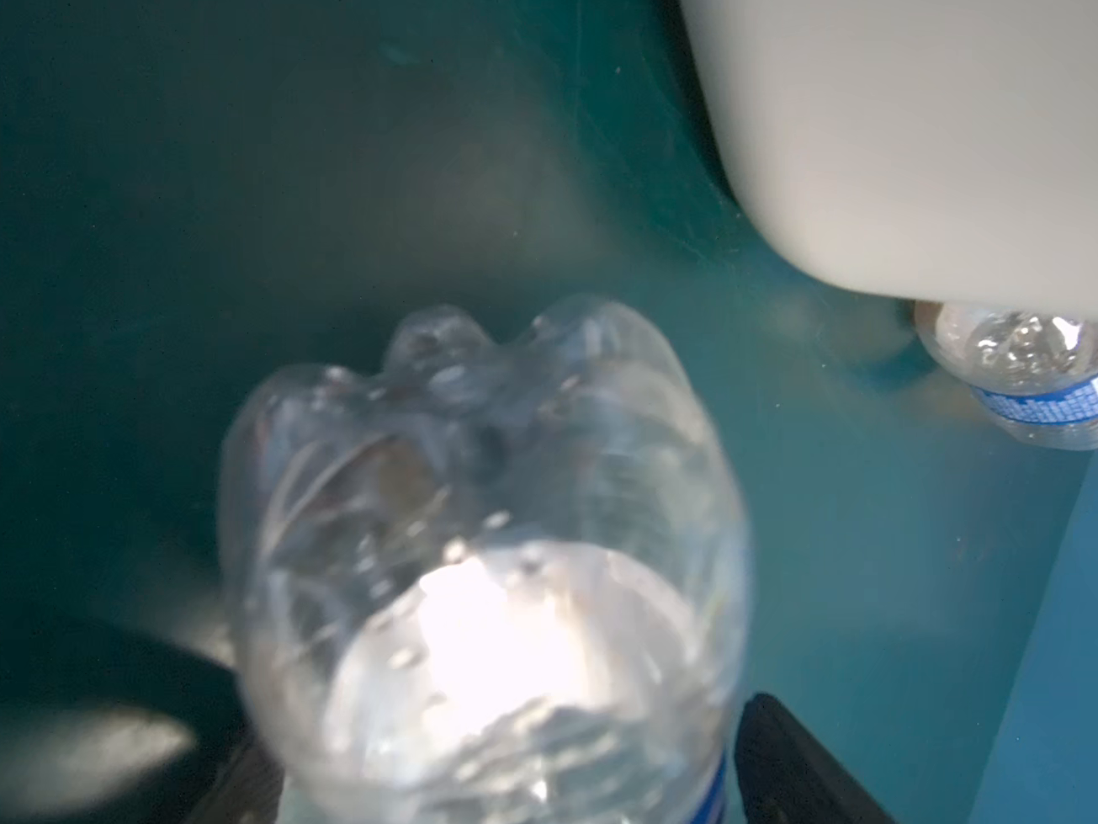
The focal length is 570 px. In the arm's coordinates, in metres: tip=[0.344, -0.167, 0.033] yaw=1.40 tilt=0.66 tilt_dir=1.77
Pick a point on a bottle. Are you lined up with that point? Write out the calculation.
Bottle: pixel (1066, 379)
Going straight down, the gripper lands at: (430, 659)
Error right in the picture ≈ 0.215 m
Error up in the picture ≈ 0.034 m
Picture right, in the arm's axes = (cos(yaw), sin(yaw)) = (cos(1.40), sin(1.40)) = (0.170, 0.985)
Picture up, in the arm's axes = (-sin(yaw), cos(yaw)) = (-0.985, 0.170)
Move = error right × picture right + error up × picture up = 0.215 × (0.170, 0.985) + 0.034 × (-0.985, 0.170) = (0.003, 0.218) m
Goal = tip + move = (0.344, -0.167) + (0.003, 0.218) = (0.347, 0.051) m
Distance to move = √(0.003² + 0.218²) = 0.218 m
Lined up (within 0.02 m)? 0.218 ≥ 0.02, so no
